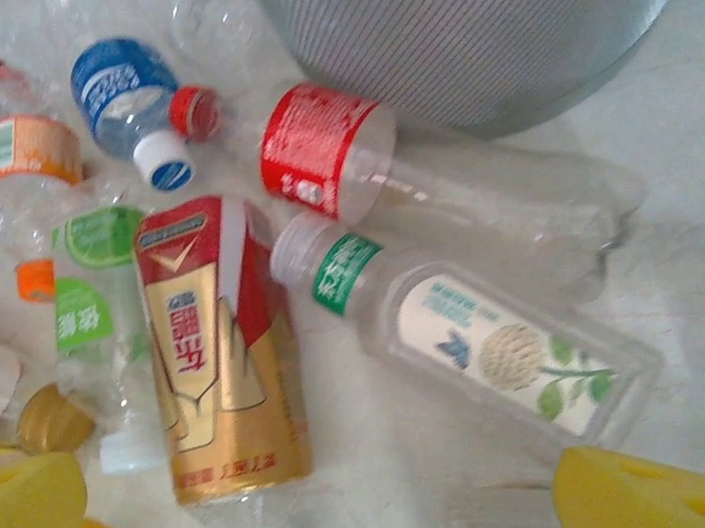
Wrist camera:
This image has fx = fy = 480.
If a plate must go to the right of both the green-capped bottle at pixel (473, 329) and the gold bottle at pixel (223, 366) in the image, which one must it go beside, the gold bottle at pixel (223, 366) or the green-capped bottle at pixel (473, 329)?
=> The green-capped bottle.
If a cursor moved straight across the picture from right to left, would it pass the green-capped bottle at pixel (473, 329) before the gold bottle at pixel (223, 366)?
=> Yes.
